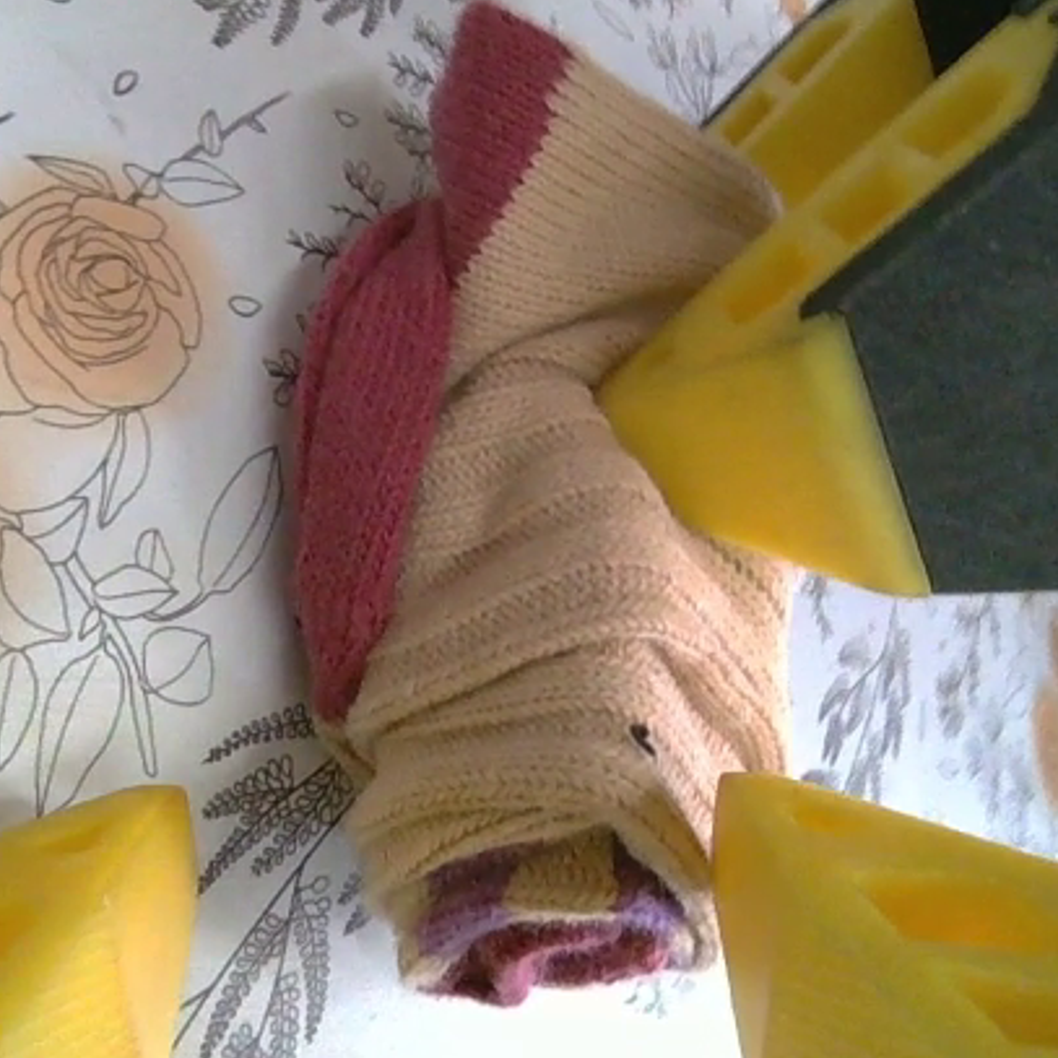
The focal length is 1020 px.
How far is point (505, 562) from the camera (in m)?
0.109
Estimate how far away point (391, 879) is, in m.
0.102
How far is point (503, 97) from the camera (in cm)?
11.4
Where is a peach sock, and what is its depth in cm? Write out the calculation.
Location: (562, 588)
Endpoints: (523, 20), (556, 987)
Apparent span = √((556 - 523)² + (987 - 20)²) = 968 px
Actual span ≈ 10.8 cm
Distance = focal length × actual span / apparent span = 1020 × 10.8 / 968 = 11.4 cm
